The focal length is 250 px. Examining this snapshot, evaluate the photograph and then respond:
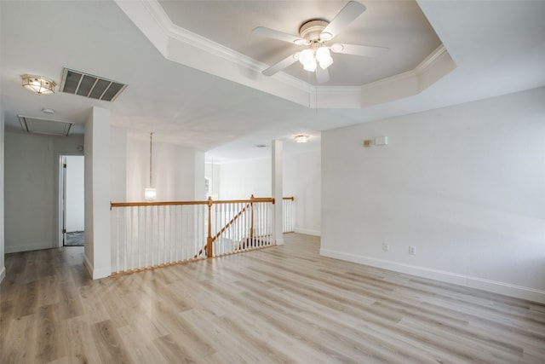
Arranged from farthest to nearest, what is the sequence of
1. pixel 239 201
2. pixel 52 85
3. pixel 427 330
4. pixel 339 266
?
pixel 239 201 > pixel 339 266 > pixel 52 85 > pixel 427 330

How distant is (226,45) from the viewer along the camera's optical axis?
8.24ft

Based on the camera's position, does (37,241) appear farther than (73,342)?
Yes

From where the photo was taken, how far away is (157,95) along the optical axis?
311 centimetres

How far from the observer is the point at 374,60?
2.81 m

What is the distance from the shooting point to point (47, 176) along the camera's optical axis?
5516mm

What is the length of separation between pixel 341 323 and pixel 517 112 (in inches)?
126

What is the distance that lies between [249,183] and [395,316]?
7.26 meters

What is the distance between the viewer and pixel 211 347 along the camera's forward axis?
6.48 ft

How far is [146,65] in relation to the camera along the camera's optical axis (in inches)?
91.9

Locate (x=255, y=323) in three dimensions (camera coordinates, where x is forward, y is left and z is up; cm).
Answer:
(233, 16, -131)

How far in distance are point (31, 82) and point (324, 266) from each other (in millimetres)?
4402

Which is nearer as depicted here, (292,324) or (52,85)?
(292,324)

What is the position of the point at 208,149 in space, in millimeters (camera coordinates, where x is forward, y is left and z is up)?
(7148, 1829, 921)

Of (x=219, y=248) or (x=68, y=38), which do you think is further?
(x=219, y=248)

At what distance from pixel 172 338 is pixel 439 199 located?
3643 millimetres

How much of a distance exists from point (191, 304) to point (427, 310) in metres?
2.47

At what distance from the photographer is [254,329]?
223 cm

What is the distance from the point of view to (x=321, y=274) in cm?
371

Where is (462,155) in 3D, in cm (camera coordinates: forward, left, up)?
(335, -253, 35)

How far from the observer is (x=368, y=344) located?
2008mm

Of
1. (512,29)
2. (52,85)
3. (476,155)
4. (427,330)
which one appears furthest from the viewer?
(476,155)

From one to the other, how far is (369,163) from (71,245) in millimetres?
6684
